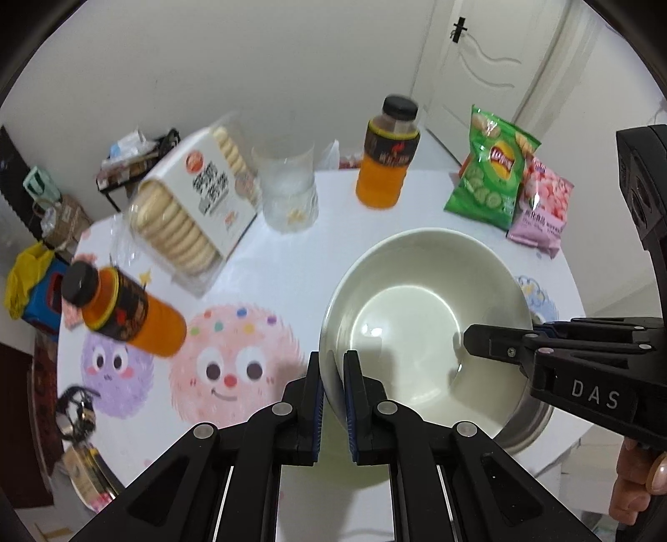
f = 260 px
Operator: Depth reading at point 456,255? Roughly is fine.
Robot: I'd estimate 13 cm.
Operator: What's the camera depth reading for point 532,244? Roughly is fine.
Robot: Depth: 35 cm.
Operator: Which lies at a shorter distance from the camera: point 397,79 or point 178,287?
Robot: Point 178,287 is the nearer one.
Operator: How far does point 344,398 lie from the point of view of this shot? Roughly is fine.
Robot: Estimated at 11 cm.
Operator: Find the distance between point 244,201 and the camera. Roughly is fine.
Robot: I'd say 32 cm.
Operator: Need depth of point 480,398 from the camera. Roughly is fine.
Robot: Somewhere near 13 cm.
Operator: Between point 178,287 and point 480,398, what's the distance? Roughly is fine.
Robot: Approximately 36 cm.
